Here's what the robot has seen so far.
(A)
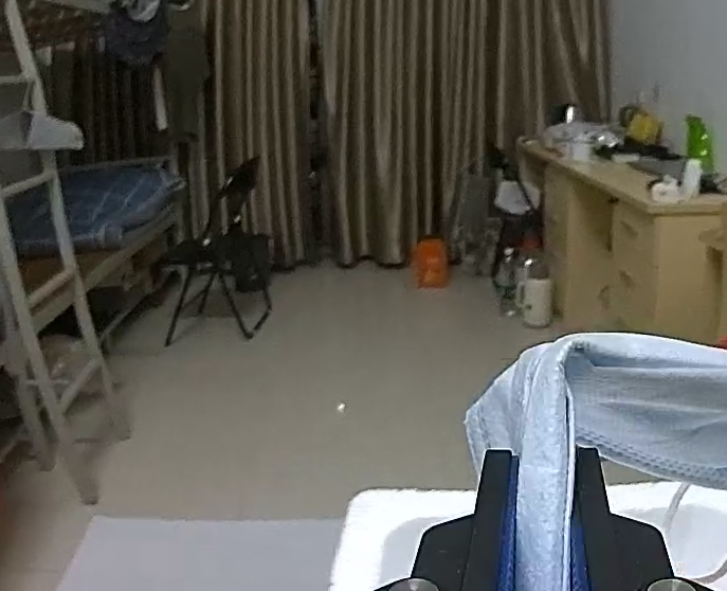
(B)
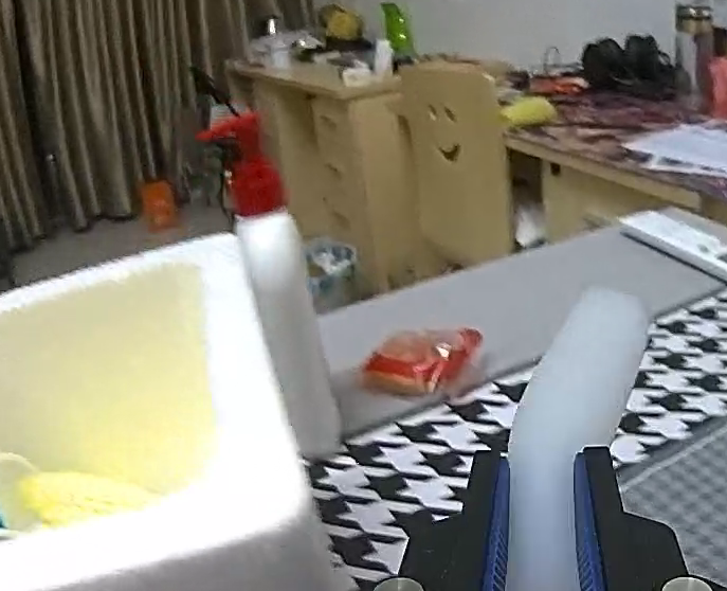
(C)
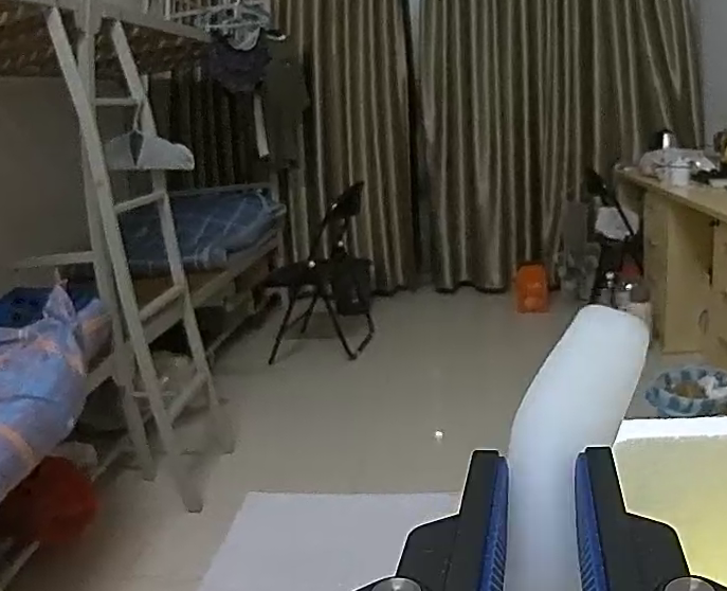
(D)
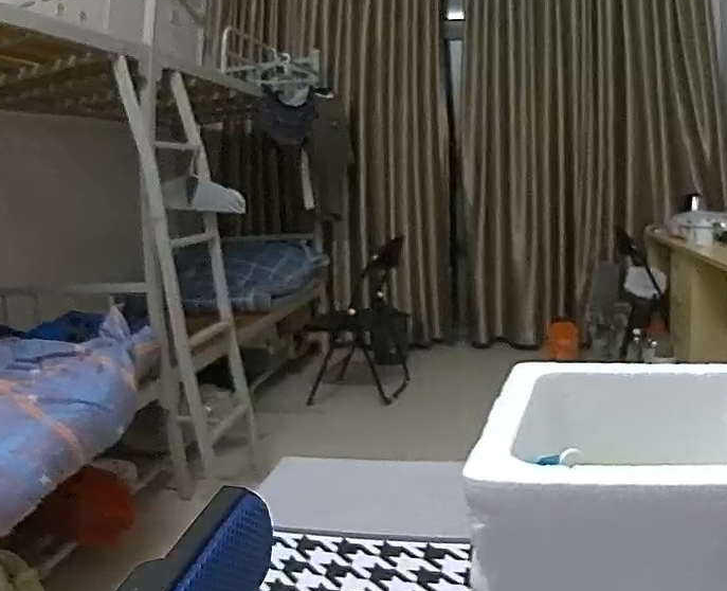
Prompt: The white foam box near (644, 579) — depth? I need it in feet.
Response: 0.8

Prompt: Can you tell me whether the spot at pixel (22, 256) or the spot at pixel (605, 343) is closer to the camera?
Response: spot at pixel (22, 256)

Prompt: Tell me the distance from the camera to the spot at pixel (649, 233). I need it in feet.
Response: 11.1

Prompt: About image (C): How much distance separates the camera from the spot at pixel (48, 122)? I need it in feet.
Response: 9.7

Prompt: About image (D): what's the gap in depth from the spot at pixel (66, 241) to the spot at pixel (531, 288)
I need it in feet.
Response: 3.0

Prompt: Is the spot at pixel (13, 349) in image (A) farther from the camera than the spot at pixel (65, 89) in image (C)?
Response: No

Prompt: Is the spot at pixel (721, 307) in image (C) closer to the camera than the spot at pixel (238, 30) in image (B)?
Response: Yes

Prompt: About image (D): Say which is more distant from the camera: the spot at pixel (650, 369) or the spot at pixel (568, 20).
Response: spot at pixel (568, 20)

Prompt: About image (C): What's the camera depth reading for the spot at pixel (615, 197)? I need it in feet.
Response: 10.2

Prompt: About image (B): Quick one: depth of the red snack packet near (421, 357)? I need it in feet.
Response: 1.4

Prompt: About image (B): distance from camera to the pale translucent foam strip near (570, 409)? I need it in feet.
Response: 0.4

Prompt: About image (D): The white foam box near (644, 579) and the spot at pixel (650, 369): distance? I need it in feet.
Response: 0.6

